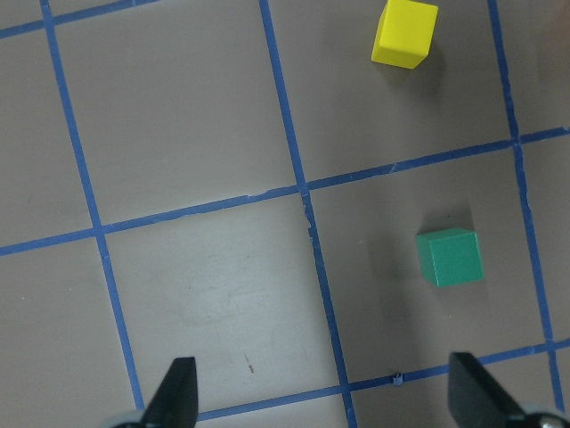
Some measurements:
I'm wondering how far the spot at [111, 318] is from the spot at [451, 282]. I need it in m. About 0.379 meters apart.
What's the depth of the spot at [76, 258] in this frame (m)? It's roughly 0.475 meters from the lens.
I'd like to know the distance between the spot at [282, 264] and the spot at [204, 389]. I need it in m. They're about 0.174 meters apart.
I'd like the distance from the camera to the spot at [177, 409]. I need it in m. The depth is 0.121 meters.
